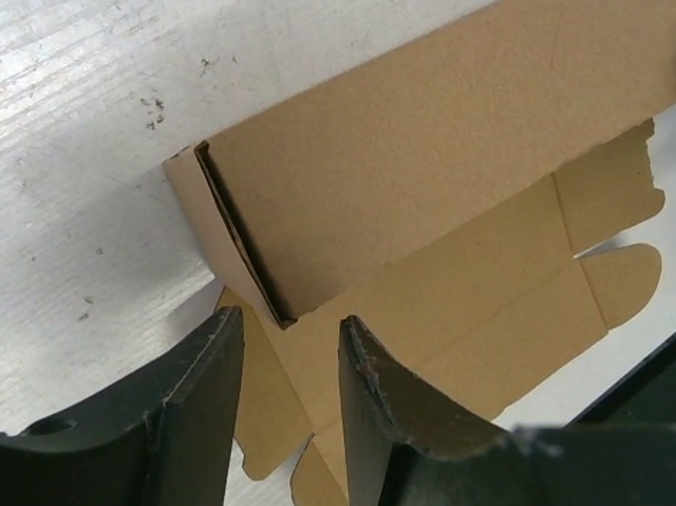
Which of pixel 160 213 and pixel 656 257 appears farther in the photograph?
pixel 656 257

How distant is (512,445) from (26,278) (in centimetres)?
20.6

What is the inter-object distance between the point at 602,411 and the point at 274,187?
1.006 feet

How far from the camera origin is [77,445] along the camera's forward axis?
57mm

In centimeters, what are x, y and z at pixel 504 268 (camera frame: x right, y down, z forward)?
(8.1, 0.8, 27.9)

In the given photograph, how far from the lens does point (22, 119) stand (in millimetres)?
187

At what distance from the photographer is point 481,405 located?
294 millimetres

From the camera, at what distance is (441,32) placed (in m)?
0.139

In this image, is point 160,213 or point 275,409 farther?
point 275,409

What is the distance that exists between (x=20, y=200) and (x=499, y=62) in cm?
16.3

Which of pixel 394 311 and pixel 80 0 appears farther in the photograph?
pixel 394 311

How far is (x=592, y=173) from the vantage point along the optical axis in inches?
11.40

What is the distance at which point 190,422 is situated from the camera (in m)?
0.086

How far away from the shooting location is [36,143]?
7.51 inches

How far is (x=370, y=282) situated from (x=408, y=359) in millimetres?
46

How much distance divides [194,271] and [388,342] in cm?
9.7

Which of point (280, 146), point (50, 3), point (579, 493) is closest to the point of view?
point (579, 493)

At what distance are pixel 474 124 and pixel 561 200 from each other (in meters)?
0.160

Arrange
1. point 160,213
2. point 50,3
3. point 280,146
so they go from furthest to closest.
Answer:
point 160,213, point 50,3, point 280,146

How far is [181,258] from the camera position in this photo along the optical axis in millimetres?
221

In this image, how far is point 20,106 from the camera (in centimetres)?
18.7

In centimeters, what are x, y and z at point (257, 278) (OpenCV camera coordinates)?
(-1.9, 0.6, 12.9)

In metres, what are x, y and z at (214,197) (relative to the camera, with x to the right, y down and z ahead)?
(-0.028, -0.013, 0.126)
